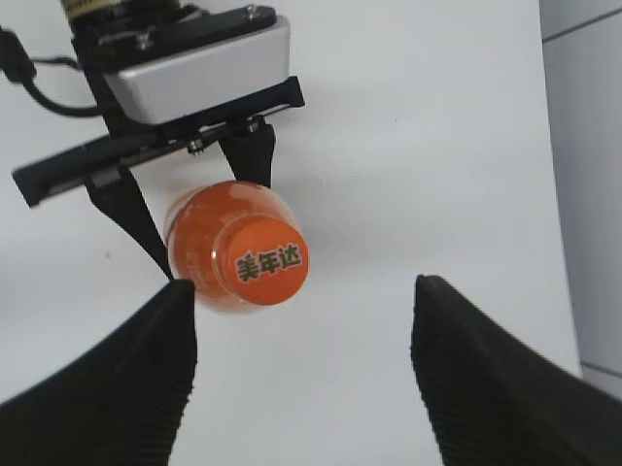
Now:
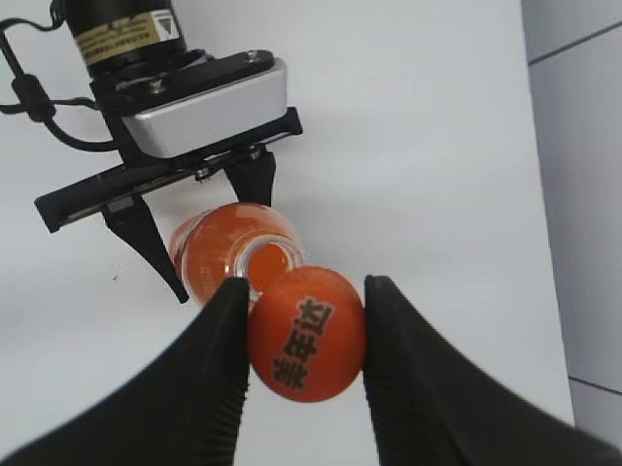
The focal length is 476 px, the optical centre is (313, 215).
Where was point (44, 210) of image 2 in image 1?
[22, 182]
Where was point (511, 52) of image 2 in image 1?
[527, 28]
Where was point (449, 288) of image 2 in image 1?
[454, 275]
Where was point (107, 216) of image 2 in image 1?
[91, 190]
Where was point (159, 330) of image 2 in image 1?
hidden
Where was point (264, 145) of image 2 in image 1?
[263, 117]
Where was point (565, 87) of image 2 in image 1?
[580, 67]
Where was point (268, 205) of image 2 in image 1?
[266, 185]
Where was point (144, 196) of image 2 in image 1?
[132, 170]
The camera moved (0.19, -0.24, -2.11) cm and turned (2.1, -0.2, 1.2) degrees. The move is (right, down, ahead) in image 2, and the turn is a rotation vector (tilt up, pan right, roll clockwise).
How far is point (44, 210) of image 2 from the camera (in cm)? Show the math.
In image 1: (22, 182)
Lens distortion: small
With the camera's turn undone = (22, 182) rotated by (-2.1, 0.2, -1.2) degrees = (24, 206)
Shift in x = 24 − 44 = -20 px
Pixels from centre = 24 − 313 = -289 px
Depth = (focal length × move right − pixels from centre × move ahead) ÷ shift = (476 × 0.19 − (-289) × (-2.11)) ÷ (-20) = (90.44 − 609.79) ÷ (-20) = -519.35 ÷ (-20) = 26.0 cm
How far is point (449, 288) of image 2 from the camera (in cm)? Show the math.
In image 1: (454, 275)
Lens distortion: small
With the camera's turn undone = (454, 275) rotated by (-2.1, 0.2, -1.2) degrees = (458, 290)
Shift in x = 458 − 449 = 9 px, too small to triangulate
Depth by eye ≈ 46.9 cm
